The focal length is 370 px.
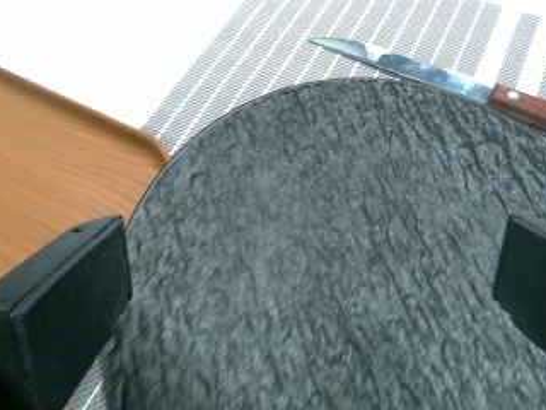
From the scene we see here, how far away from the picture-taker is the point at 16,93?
0.704 feet

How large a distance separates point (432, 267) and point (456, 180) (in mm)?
43

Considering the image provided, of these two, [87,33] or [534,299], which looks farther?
[87,33]

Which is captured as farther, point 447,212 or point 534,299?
point 447,212

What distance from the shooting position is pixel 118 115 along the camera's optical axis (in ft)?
0.682

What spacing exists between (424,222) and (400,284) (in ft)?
0.098

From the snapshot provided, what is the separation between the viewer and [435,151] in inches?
6.74

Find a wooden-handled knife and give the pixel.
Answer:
[512,98]

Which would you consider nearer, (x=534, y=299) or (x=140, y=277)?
(x=534, y=299)

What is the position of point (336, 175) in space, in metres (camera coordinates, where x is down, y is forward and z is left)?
(-0.014, 0.171, -0.030)

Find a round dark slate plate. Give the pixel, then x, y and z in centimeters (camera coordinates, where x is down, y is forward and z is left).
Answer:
(359, 222), at (0.8, 16.3, -3.8)

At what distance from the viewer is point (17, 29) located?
0.788ft

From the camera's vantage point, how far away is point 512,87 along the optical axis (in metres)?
0.203

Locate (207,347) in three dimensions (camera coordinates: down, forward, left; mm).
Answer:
(54, 140, 25)

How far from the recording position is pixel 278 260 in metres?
0.157

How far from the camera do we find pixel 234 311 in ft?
0.482

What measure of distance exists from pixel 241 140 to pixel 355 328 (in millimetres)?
96

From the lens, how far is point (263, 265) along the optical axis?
0.155 metres

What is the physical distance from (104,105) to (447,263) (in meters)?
0.196
